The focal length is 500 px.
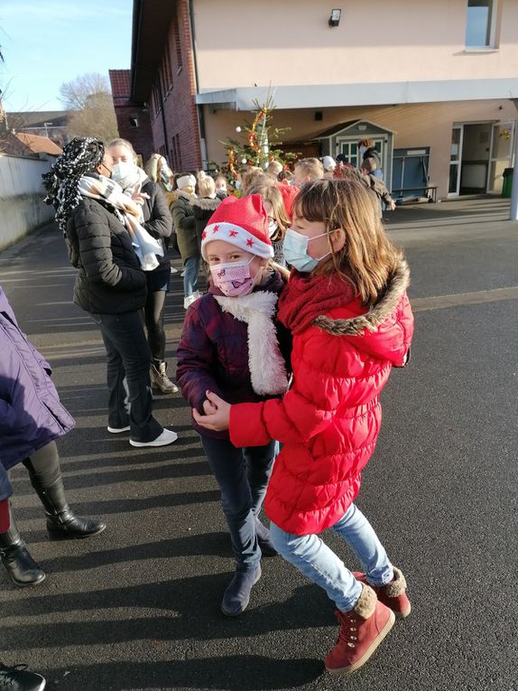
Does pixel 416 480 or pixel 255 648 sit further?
pixel 416 480

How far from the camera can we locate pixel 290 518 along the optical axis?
178cm

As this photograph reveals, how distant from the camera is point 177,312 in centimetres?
702

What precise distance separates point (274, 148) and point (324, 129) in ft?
9.04

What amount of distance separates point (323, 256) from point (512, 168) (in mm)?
19823

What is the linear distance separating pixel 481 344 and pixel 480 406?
1409 millimetres

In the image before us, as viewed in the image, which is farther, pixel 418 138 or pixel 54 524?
pixel 418 138

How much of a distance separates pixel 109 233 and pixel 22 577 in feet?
6.28

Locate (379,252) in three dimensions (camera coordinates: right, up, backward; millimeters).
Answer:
(391, 302, -1630)

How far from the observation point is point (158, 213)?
4.15 m

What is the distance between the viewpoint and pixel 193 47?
13.6 m

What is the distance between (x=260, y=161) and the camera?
813cm

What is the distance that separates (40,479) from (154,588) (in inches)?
31.1

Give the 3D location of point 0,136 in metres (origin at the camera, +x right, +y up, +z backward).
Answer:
(-10.23, 8.25, -19.88)

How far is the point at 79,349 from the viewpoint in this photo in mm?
5801

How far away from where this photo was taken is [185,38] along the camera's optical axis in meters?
13.5

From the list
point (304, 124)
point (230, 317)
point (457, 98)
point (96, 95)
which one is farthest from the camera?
point (96, 95)

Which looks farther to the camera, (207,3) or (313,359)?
(207,3)

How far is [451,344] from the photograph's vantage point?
5219mm

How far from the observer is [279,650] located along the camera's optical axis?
206cm

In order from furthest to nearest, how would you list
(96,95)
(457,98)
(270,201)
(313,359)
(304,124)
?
(96,95) > (304,124) > (457,98) > (270,201) > (313,359)

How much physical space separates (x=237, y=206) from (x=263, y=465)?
1255 millimetres

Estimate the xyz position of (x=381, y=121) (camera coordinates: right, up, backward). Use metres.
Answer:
(4.25, 7.79, -17.47)
